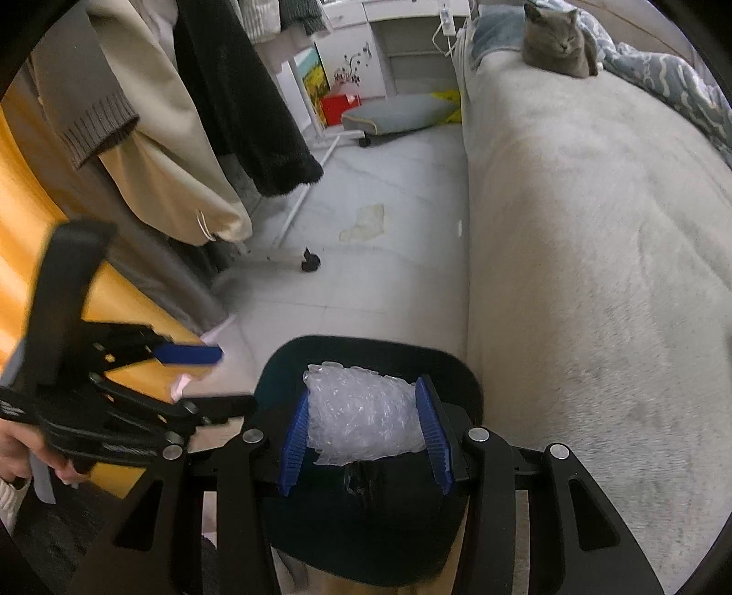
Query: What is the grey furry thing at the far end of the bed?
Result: A cat
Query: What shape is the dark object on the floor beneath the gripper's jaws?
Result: Rounded, roughly oval
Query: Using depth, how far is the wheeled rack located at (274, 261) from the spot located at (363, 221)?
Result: 10.6 inches
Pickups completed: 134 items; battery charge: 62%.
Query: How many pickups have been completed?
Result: 134 items have been picked up.
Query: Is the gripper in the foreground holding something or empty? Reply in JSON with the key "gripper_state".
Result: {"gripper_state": "holding something"}
